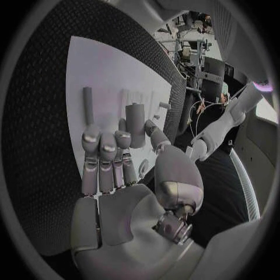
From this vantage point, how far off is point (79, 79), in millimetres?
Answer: About 89 millimetres.
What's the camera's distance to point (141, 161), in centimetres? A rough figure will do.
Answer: About 32 centimetres.
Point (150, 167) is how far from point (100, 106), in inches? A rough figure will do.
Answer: About 15 inches.
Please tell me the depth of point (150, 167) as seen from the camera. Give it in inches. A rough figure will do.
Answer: About 17 inches.
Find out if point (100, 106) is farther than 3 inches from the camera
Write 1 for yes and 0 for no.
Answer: 1
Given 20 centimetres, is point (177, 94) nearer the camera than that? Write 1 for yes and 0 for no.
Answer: 0
